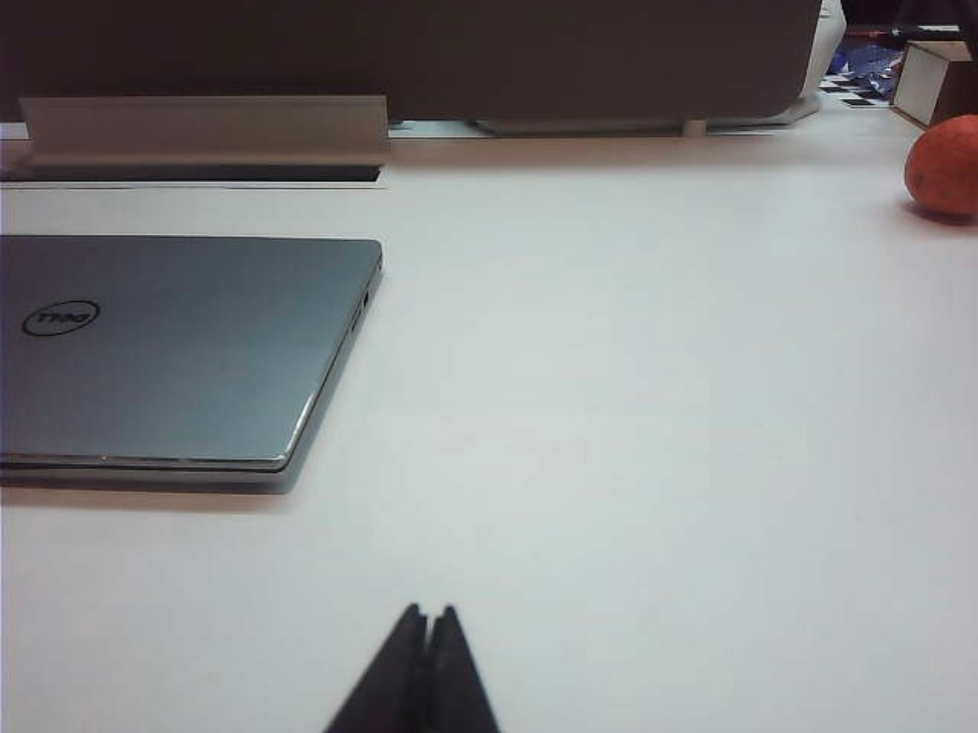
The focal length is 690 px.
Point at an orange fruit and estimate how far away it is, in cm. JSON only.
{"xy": [942, 161], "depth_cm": 52.5}
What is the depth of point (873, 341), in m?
0.405
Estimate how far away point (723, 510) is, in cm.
29.6
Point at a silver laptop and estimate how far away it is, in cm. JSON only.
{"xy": [171, 362], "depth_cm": 35.7}
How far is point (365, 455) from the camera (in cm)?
32.7
